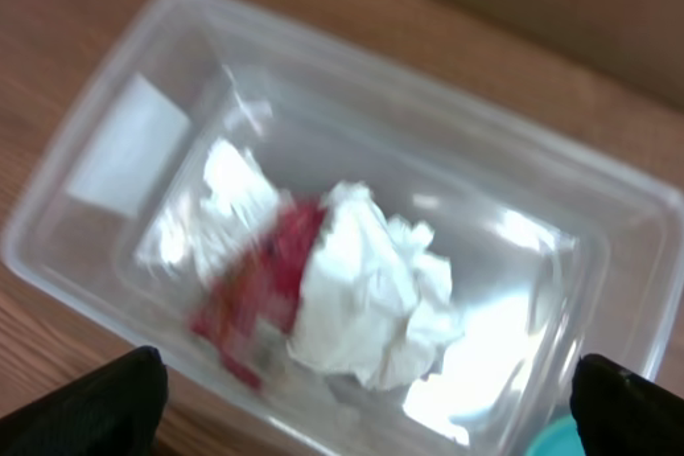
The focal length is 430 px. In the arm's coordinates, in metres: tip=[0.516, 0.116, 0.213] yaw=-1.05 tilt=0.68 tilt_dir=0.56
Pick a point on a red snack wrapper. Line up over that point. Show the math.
Red snack wrapper: pixel (244, 317)
Where the gripper would land: (376, 335)
Error right in the image ≈ -0.089 m
Error up in the image ≈ 0.010 m
Image right, in the arm's axes = (cos(yaw), sin(yaw)) = (cos(-1.05), sin(-1.05)) = (0.498, -0.867)
Image up, in the arm's axes = (-sin(yaw), cos(yaw)) = (0.867, 0.498)
Move = error right × image right + error up × image up = -0.089 × (0.498, -0.867) + 0.010 × (0.867, 0.498) = (-0.036, 0.082) m
New position = tip + move = (0.516, 0.116) + (-0.036, 0.082) = (0.480, 0.198) m
Length of the move = √((-0.036)² + 0.082²) = 0.090 m
Lined up to begin with (within 0.02 m)? 0.090 ≥ 0.02, so no
